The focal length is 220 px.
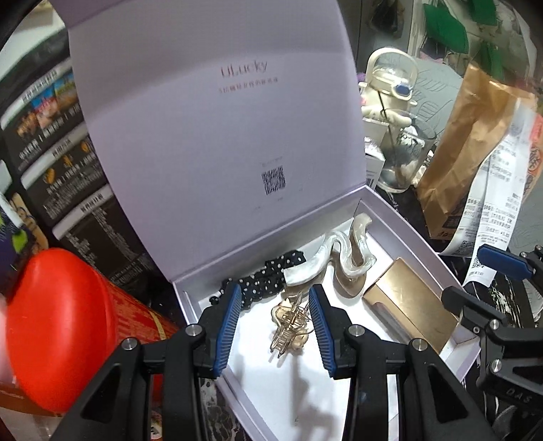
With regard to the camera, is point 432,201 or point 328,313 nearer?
point 328,313

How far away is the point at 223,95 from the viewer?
0.127m

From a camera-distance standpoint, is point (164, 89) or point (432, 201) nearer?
point (164, 89)

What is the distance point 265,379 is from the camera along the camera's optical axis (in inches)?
6.29

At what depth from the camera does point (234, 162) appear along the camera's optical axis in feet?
0.496

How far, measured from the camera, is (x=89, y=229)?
0.408ft

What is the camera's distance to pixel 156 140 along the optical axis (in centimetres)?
11.9

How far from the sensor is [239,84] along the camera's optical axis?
12.8cm

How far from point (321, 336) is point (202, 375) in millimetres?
52

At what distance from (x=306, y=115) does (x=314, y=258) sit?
0.411ft

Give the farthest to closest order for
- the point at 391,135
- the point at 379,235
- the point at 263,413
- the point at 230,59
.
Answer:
1. the point at 391,135
2. the point at 379,235
3. the point at 263,413
4. the point at 230,59

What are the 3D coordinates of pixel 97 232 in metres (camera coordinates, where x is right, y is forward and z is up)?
(-0.134, 0.129, -0.007)

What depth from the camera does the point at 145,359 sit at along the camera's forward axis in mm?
60

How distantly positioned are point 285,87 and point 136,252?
6.99 inches

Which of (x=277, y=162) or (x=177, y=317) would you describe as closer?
(x=277, y=162)

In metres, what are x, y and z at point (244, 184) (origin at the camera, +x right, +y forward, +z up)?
(-0.020, 0.162, 0.027)

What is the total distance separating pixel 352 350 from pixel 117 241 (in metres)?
0.174

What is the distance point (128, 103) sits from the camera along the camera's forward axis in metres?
0.100

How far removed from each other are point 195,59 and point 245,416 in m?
0.251

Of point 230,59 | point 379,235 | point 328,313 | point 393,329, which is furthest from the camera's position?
point 379,235

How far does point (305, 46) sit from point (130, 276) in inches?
9.63

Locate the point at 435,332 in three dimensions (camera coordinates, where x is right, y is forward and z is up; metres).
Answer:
(0.151, 0.138, -0.101)

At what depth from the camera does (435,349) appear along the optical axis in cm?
12.9
